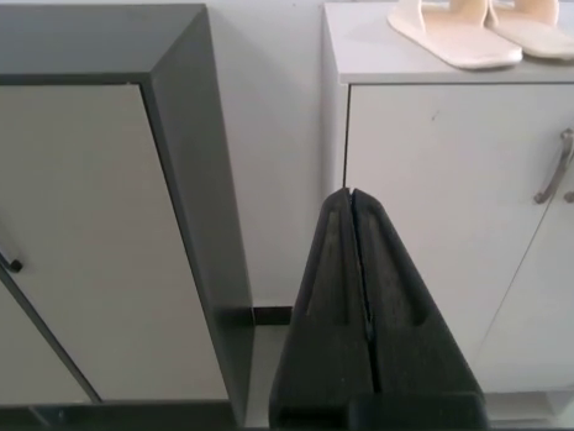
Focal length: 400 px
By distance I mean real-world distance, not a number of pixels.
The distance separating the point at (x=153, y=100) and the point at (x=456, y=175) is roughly 21.0cm.
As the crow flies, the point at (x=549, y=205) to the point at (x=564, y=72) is 10.5cm.
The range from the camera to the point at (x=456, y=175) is 28.2cm.
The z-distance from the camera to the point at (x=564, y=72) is 24.2cm.
